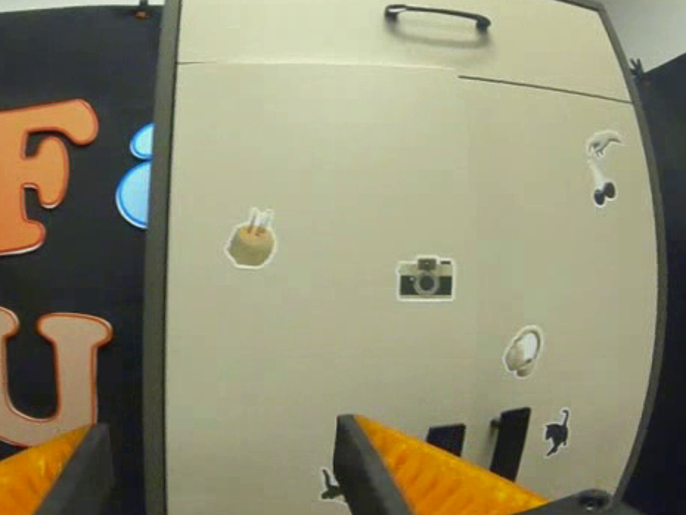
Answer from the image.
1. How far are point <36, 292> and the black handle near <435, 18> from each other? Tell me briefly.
About 81.9 centimetres.
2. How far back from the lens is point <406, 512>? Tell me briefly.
About 9.8 centimetres.
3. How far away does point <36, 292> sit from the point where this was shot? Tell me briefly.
About 73.1 centimetres from the camera.
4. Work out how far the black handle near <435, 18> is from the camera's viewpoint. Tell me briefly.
45.5 centimetres.
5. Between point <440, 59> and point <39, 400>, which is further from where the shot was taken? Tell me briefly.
Point <39, 400> is the more distant one.
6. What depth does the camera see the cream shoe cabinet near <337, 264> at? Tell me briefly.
Roughly 41.0 centimetres from the viewpoint.
